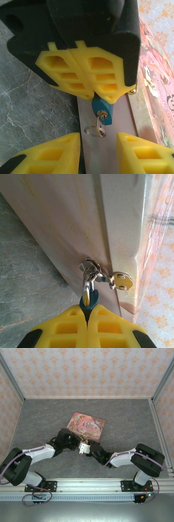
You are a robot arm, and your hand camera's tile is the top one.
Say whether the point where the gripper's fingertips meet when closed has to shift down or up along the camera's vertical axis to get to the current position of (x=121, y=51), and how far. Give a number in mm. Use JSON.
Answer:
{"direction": "up", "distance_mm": 47}

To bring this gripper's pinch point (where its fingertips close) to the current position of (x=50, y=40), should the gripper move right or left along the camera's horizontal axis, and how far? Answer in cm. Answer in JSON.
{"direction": "left", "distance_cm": 2.1}

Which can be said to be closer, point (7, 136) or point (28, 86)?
point (7, 136)

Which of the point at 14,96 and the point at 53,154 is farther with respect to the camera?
the point at 14,96

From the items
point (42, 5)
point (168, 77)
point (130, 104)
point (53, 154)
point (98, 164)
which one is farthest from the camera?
point (168, 77)

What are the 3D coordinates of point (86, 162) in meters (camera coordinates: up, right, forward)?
(-0.083, 0.000, 0.157)

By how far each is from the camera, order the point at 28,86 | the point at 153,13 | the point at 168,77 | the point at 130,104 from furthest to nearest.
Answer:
the point at 153,13
the point at 168,77
the point at 28,86
the point at 130,104

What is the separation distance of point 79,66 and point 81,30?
2.2cm

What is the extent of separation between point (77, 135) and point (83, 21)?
6.7cm

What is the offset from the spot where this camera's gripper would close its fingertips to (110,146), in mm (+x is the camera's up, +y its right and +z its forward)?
(-20, 14, 35)

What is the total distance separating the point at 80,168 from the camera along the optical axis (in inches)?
6.37

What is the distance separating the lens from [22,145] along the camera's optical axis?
0.14 m

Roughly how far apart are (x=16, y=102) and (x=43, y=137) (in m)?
0.04

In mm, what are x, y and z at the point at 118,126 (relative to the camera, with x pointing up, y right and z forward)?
(-35, 28, 123)

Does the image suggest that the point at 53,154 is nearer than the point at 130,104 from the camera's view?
Yes

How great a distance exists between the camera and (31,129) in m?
0.14

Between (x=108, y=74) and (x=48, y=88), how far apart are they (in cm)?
12.0

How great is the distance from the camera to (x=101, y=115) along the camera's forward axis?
9.9 cm

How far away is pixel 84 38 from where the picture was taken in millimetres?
45

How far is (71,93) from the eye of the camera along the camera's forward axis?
93mm

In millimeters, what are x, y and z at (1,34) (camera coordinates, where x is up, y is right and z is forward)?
(58, -94, 162)

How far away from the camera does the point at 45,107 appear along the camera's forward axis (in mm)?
163

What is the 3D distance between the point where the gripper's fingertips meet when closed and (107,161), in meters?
0.05

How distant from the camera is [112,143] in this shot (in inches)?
5.01

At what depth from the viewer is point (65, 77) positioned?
76 millimetres

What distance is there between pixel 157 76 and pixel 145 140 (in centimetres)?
11.0

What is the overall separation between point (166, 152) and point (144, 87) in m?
0.06
